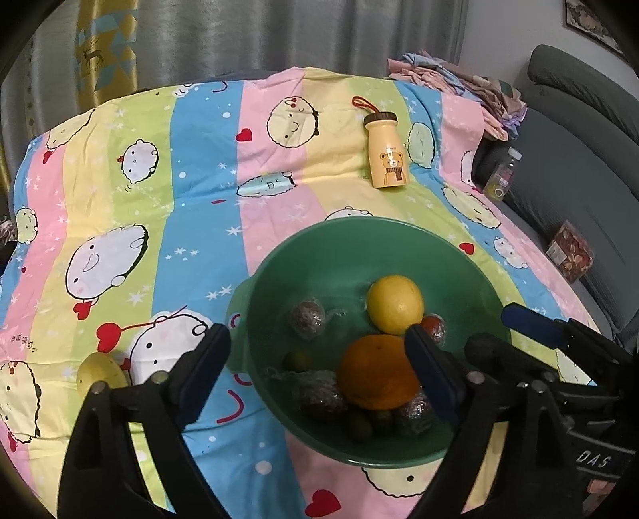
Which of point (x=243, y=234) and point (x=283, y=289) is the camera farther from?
point (x=243, y=234)
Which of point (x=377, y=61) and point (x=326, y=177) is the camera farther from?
point (x=377, y=61)
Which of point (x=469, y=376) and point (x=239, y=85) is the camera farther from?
point (x=239, y=85)
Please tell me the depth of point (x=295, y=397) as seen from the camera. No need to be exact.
16 cm
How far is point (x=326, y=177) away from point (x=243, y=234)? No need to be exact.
21 cm
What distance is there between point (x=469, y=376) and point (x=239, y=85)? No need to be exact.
49 cm
